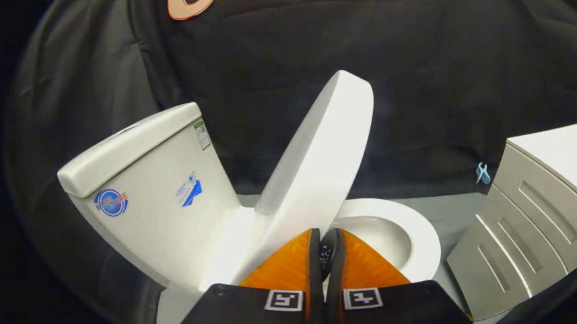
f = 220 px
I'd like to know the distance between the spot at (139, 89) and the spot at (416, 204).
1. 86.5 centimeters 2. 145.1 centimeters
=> 2.
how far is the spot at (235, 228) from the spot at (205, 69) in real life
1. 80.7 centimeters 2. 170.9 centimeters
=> 1.
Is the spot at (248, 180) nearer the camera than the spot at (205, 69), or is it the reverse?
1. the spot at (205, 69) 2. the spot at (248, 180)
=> 1.
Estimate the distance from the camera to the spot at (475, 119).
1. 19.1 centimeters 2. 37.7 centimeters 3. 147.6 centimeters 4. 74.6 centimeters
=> 4.
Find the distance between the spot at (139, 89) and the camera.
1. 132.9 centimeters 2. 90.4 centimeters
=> 2.
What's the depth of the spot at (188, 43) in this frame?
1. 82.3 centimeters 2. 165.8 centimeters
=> 1.
